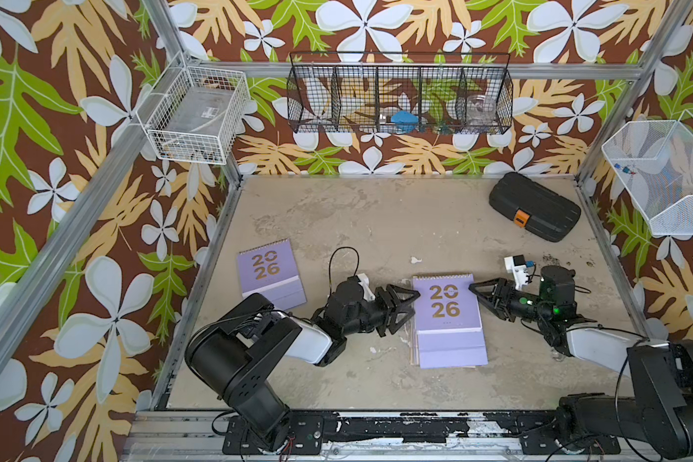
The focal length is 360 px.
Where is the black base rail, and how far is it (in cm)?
(537, 432), 75.6 cm
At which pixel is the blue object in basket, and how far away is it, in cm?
(406, 123), 94.5 cm
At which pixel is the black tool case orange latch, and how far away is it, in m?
(547, 214), 1.061 m
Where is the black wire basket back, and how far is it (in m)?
(354, 92), 1.009 m
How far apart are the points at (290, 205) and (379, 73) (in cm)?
49.8
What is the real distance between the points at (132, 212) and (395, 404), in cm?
70.0
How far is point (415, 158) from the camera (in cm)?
122.4
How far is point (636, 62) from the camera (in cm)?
95.5
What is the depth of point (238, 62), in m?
0.950
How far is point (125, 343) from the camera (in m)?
0.749
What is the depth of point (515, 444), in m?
0.749
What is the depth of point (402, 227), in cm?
110.7
